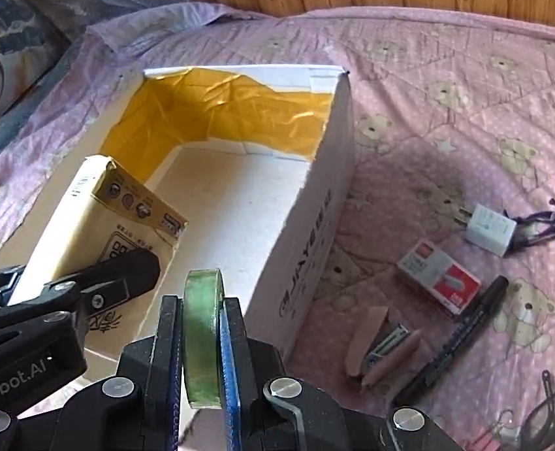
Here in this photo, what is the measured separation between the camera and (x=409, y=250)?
0.328 metres

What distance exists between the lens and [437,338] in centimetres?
29.2

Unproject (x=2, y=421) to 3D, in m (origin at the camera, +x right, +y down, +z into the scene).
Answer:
(-0.050, 0.040, 0.058)

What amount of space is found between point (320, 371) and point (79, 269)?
21.3 centimetres

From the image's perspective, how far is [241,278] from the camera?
0.360 m

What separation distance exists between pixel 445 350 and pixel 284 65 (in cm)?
27.1

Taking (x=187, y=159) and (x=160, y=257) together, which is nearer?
(x=160, y=257)

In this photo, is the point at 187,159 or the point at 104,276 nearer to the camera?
the point at 104,276

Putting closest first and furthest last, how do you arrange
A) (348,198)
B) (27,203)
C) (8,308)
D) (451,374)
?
(8,308)
(451,374)
(348,198)
(27,203)

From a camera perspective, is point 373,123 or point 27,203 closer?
point 373,123

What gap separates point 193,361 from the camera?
0.109m

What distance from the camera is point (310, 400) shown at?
7.9 cm

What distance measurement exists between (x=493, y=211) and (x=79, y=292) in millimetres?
359

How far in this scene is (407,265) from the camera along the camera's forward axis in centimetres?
32.0

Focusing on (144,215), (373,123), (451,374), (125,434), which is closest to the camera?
(125,434)

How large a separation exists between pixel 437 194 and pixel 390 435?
336 mm

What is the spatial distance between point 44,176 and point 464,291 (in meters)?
0.566

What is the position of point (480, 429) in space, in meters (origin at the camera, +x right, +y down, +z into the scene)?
(0.155, 0.145, 0.240)

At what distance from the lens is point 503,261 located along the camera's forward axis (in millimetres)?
317

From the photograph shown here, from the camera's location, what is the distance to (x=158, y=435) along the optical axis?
0.068m

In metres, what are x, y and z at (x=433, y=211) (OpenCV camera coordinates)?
(0.149, -0.012, 0.362)

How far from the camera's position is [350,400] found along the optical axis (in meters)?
0.276

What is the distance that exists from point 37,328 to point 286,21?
0.698 m
